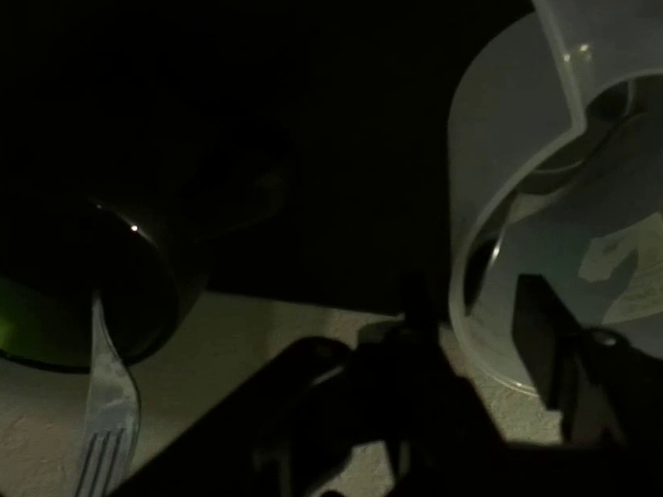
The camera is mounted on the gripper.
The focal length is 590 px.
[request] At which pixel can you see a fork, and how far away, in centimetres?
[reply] column 108, row 408, 21.7 cm
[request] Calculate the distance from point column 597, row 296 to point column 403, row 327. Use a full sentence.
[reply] The distance separating point column 597, row 296 and point column 403, row 327 is roughly 15.6 cm.
